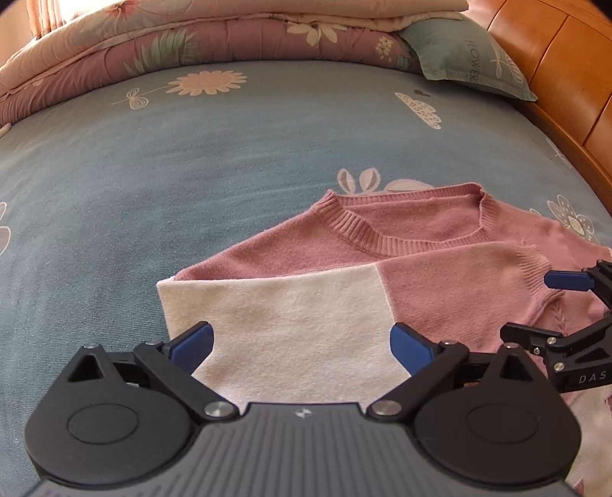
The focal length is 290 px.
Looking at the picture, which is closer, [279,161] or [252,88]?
[279,161]

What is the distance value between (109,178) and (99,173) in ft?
0.08

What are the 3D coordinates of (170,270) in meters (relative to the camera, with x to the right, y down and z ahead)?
(-0.108, 0.010, 0.215)

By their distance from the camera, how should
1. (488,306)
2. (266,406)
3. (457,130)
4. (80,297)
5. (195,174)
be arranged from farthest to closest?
(457,130)
(195,174)
(488,306)
(80,297)
(266,406)

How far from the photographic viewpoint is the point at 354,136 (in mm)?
351

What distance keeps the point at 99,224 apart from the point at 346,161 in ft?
0.91

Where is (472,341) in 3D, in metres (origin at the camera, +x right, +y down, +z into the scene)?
(0.139, 0.068, 0.197)

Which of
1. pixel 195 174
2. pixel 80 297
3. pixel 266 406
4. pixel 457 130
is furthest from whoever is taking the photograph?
pixel 457 130

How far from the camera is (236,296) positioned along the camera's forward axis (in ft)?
0.64

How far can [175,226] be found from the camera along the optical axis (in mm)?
241

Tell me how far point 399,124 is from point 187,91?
0.36 m

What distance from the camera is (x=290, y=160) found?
0.31m

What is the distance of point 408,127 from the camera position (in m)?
0.39

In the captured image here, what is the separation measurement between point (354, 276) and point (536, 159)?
56.8cm

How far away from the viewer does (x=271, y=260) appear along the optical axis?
0.23 m

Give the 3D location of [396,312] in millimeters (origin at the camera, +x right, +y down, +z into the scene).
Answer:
(71, 42, 207)

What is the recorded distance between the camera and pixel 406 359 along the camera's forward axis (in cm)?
12.3

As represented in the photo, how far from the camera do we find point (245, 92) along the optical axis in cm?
41.1

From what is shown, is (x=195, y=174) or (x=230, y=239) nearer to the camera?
(x=230, y=239)

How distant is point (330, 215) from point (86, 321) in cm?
23.0

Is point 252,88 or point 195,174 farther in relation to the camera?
point 252,88

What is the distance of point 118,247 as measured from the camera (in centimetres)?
21.8

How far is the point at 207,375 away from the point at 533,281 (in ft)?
1.07
